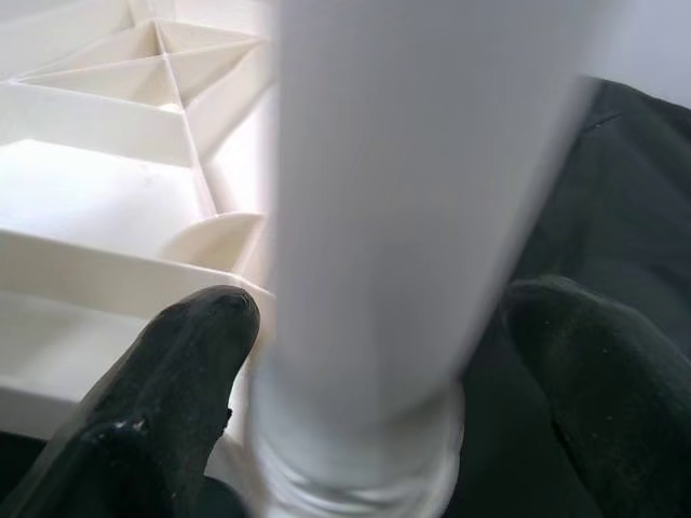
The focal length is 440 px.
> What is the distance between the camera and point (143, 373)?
~6.2 cm.
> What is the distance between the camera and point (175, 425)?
~6.2 cm.
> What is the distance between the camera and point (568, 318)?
~7.8 cm.
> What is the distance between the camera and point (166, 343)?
~6.8 cm.
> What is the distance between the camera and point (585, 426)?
~7.3 cm.
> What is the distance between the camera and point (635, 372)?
~6.4 cm.
